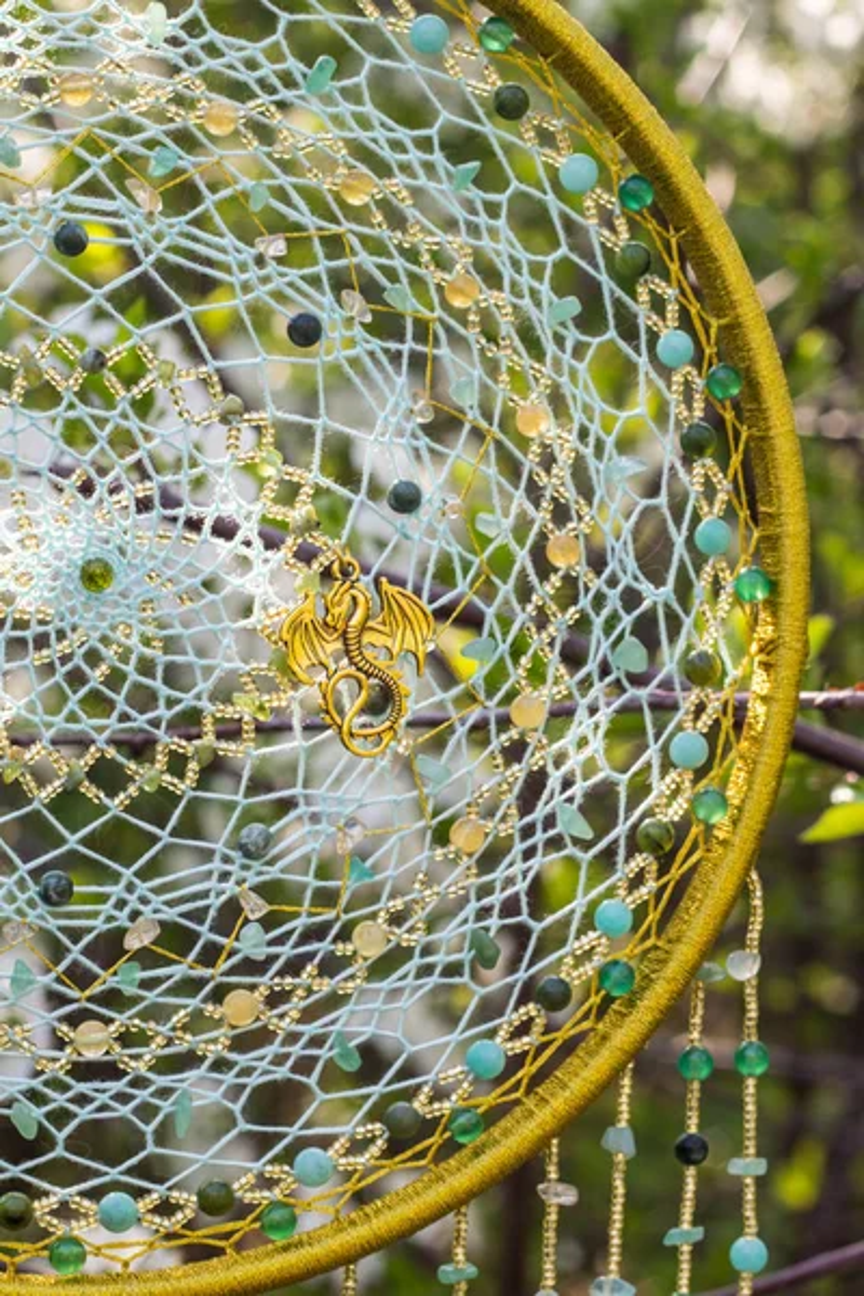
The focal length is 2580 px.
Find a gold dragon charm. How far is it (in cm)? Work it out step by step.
Pixel: (355, 655)
Endpoints: (346, 556), (368, 754)
Size in pixels = √((368 - 346)² + (754 - 556)²) = 199 px
Actual size ≈ 3.6 cm
Depth = focal length × actual size / size in pixels = 2580 × 3.6 / 199 = 46.7 cm
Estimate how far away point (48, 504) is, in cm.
46.3
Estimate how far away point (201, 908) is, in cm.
48.3
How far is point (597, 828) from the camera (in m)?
0.493
